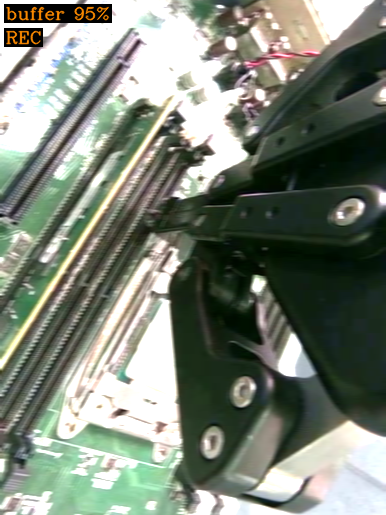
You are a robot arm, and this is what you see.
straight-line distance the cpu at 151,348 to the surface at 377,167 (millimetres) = 122
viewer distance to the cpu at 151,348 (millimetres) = 160
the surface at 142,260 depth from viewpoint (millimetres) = 159
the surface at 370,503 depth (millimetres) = 168
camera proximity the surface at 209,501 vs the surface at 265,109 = surface at 265,109
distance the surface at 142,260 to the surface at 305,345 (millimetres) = 102
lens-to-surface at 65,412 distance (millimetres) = 145
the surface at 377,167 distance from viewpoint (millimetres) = 69
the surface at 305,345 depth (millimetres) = 69
